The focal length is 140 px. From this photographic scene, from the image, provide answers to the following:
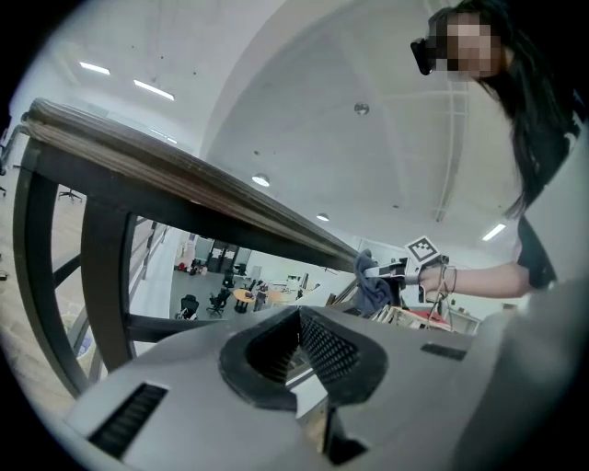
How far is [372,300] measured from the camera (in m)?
0.348

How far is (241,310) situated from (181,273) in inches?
171.19

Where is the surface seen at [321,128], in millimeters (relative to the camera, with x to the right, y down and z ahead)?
(501, -2236, 2447)

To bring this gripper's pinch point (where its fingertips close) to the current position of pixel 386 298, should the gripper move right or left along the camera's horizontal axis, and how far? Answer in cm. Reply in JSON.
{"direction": "right", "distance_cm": 24.2}

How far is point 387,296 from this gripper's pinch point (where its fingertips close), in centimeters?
34.7

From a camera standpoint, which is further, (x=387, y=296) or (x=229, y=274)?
(x=229, y=274)

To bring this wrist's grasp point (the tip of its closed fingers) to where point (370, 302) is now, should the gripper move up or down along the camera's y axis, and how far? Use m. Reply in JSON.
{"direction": "down", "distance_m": 0.138}

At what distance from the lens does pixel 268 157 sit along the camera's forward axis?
172.21 inches

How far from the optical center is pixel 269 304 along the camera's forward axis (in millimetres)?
6688

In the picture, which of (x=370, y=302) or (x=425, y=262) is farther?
(x=370, y=302)

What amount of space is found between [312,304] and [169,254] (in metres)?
3.566

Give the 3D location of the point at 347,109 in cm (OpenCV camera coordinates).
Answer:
(83.6, -211.5, 178.4)

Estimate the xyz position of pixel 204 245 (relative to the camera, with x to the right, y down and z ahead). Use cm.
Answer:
(-599.5, 61.2, 802.5)

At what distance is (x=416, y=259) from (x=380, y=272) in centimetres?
9.9

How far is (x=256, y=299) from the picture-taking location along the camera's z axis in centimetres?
622.6

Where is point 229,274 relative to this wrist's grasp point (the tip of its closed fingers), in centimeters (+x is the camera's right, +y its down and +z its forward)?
(-383.6, 214.7, 713.7)

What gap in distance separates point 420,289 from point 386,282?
0.292 ft

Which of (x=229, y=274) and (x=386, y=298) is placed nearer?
(x=386, y=298)

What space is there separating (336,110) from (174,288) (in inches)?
340.47

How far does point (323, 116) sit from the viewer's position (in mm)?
2112

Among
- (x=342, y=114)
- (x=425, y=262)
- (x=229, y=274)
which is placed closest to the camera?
(x=425, y=262)

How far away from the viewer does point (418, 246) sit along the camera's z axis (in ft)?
0.977

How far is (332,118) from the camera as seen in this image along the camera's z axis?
6.847 feet

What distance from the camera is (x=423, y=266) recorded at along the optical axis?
0.267 metres

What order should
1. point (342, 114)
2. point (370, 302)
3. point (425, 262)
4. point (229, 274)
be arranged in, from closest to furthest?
1. point (425, 262)
2. point (370, 302)
3. point (342, 114)
4. point (229, 274)

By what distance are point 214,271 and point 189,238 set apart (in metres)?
2.961

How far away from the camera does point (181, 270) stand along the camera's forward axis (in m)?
6.757
